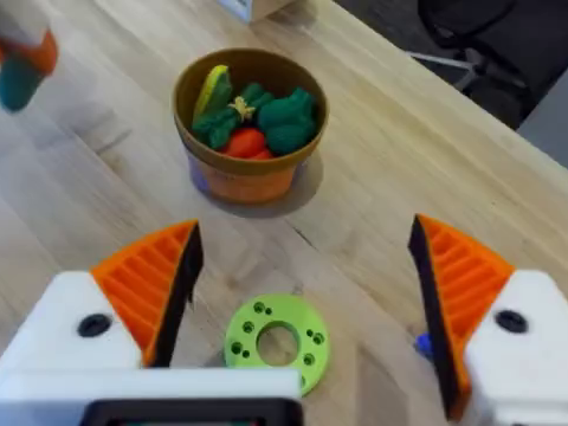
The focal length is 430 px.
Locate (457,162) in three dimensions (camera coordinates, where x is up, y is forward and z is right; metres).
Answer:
(0.061, 0.513, 0.209)

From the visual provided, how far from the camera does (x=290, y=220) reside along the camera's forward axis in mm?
447

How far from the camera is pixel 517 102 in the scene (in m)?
1.882

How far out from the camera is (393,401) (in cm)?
36.9

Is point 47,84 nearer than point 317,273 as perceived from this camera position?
No

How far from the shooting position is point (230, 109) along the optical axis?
41.1 cm

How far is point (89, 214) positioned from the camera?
0.426m

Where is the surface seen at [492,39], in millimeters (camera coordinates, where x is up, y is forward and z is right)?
(560, 1365, 674)

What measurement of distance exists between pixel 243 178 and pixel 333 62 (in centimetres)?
28.2

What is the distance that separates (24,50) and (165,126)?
154 millimetres

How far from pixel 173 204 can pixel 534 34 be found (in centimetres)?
140.9

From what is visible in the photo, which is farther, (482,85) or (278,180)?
(482,85)

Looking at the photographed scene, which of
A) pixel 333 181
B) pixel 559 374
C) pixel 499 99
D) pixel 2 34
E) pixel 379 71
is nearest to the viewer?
pixel 559 374

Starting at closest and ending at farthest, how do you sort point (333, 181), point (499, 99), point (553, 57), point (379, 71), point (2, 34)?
point (2, 34), point (333, 181), point (379, 71), point (553, 57), point (499, 99)

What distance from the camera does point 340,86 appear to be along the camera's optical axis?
1.828ft

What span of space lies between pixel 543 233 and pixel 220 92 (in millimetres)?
381

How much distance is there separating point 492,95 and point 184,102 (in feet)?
6.074

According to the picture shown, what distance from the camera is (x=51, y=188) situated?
1.431 ft

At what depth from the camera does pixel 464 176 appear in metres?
0.503

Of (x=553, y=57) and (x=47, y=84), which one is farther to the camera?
(x=553, y=57)

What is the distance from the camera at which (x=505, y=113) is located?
6.014 feet

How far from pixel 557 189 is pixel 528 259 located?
0.383 ft

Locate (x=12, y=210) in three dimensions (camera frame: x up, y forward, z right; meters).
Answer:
(0.003, 0.421, -0.259)
